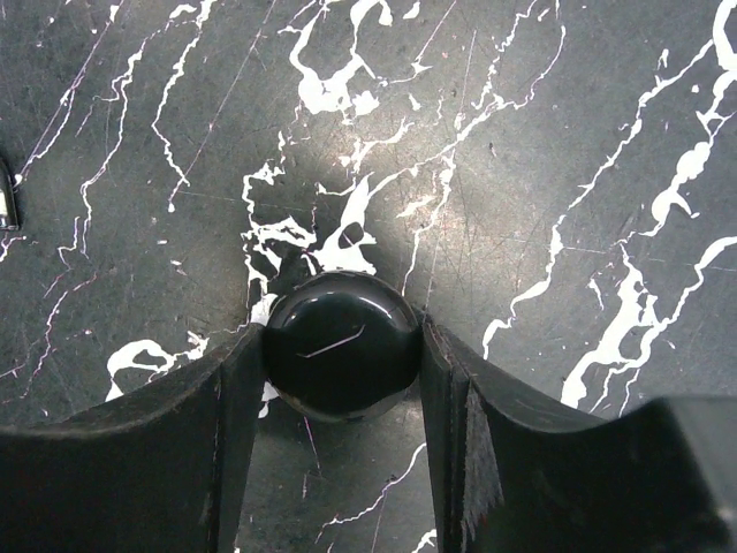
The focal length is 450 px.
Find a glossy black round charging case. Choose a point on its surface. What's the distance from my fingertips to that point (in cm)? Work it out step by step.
Where the fingertips would meet: at (344, 332), depth ≈ 14.9 cm
Glossy black round charging case: at (341, 328), depth ≈ 13.3 cm
Ahead = object depth - fingertip depth = 13.3 - 14.9 = -1.6 cm
Right of the fingertips ≈ 0.0 cm
Down from the fingertips ≈ -0.3 cm
Straight-line distance = √(ahead² + right² + down²) = √((-1.6)² + 0.0² + (-0.3)²) = 1.6 cm
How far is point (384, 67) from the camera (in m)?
0.139
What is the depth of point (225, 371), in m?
0.101
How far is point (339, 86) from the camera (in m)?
0.140
